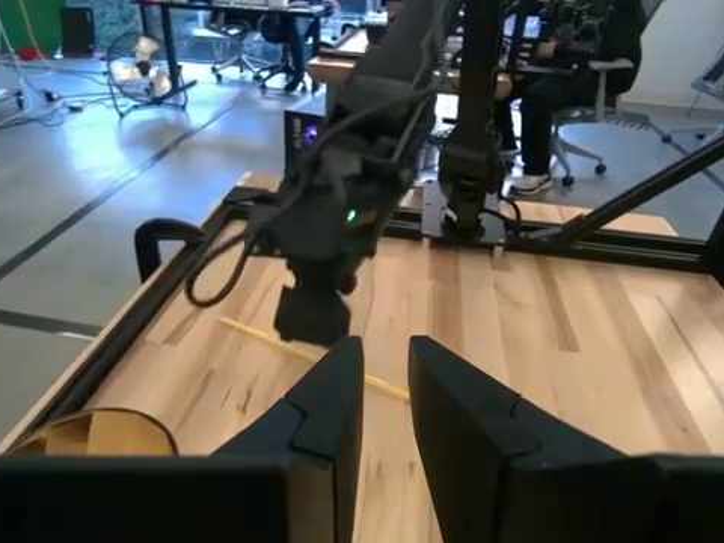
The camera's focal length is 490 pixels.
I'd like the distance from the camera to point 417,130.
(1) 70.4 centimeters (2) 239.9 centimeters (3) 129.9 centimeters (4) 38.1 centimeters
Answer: (4)
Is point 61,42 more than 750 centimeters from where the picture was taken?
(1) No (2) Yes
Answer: (1)
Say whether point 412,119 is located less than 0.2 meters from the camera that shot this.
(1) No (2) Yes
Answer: (1)
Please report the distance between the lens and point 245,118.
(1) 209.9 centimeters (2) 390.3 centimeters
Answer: (2)
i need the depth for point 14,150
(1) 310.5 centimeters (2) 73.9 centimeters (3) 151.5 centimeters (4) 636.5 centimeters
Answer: (1)
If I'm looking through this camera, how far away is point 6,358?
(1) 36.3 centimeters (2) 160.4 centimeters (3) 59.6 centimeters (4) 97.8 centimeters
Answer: (2)
